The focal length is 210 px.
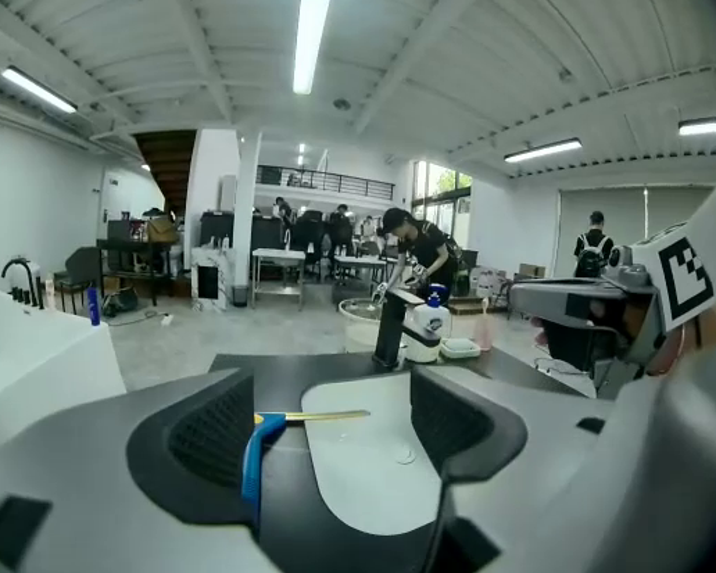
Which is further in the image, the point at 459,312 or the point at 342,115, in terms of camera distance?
the point at 459,312

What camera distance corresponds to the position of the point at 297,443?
11.24 inches

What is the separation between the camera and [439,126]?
9.083 feet

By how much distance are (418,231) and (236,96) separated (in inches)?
122.82

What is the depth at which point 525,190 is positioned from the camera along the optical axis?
400.9cm

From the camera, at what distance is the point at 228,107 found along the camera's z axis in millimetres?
2067

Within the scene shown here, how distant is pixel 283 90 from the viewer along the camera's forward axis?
200.5cm

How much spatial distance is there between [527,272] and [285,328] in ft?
16.663

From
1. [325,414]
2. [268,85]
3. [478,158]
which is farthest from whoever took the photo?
[478,158]

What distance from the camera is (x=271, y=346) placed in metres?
2.052

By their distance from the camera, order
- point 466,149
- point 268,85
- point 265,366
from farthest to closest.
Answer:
1. point 466,149
2. point 268,85
3. point 265,366

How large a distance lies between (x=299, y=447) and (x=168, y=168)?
5.303 meters

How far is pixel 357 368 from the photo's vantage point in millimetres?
516

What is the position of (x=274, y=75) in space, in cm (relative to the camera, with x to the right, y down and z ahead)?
(-95.8, -253.1, 168.8)

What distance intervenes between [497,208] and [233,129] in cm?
603.3

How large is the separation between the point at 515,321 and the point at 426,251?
10.702 feet

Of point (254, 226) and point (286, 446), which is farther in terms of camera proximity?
point (254, 226)

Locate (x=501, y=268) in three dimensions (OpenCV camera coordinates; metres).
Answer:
(3.605, -0.390, 4.802)

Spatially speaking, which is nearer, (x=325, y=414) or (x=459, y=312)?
(x=325, y=414)

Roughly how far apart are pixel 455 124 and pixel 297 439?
12.906 feet

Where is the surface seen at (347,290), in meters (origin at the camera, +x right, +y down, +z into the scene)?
(-0.181, 0.075, 3.702)

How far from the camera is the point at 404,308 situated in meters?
0.500

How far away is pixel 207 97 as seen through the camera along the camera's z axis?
185.6cm
